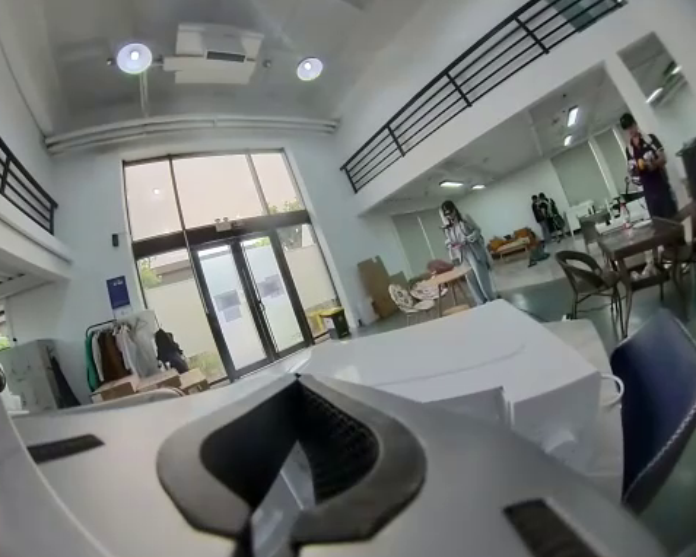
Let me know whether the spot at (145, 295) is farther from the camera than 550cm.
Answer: no
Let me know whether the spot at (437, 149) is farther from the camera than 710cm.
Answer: no
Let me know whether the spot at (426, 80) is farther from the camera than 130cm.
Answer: yes
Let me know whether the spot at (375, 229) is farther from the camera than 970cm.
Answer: no
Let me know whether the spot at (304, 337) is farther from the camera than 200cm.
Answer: yes
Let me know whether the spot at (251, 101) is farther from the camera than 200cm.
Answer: yes
